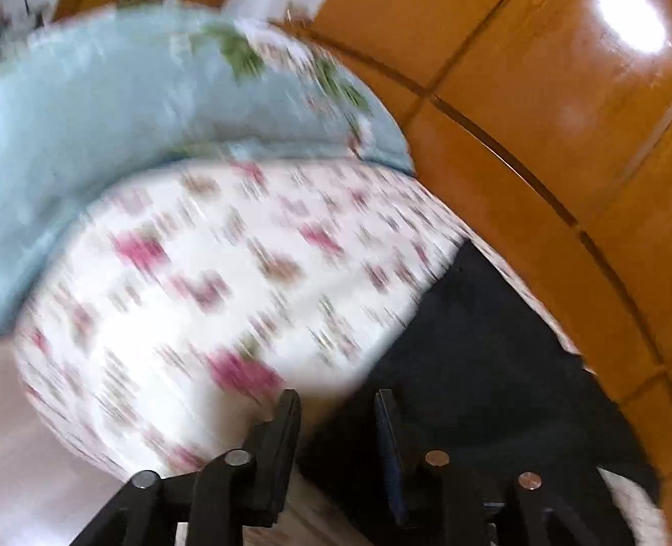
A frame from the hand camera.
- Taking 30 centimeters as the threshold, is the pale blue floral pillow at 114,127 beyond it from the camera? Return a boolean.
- false
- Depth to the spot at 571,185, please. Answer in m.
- The spot at 571,185 sits about 0.432 meters away.
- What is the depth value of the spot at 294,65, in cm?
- 33.0 centimeters or so.
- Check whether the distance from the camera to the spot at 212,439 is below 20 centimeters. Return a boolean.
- true
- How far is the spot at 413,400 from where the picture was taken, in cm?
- The spot at 413,400 sits about 16.3 centimeters away.
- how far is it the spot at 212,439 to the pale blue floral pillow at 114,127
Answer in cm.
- Around 23.6 centimeters.
